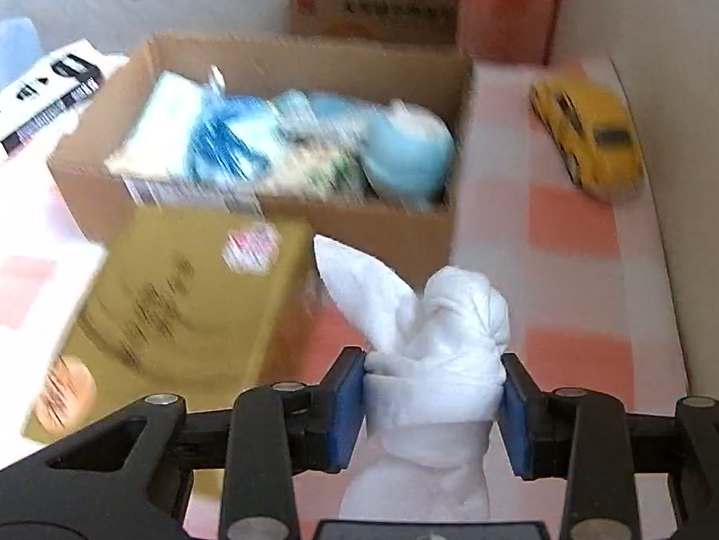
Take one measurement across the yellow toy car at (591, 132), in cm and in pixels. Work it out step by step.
Physical span ≈ 5.3 cm
Endpoints: (559, 150), (628, 112)
Apparent span = √((628 − 559)² + (150 − 112)²) = 79 px
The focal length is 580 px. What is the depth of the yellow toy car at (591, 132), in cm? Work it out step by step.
Depth = focal length × physical span / apparent span = 580 × 5.3 / 79 = 38.9 cm
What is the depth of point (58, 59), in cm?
44.5
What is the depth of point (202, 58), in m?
0.36
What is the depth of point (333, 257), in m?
0.15
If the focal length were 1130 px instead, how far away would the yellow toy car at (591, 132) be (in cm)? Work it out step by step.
Depth = focal length × physical span / apparent span = 1130 × 5.3 / 79 = 75.8 cm
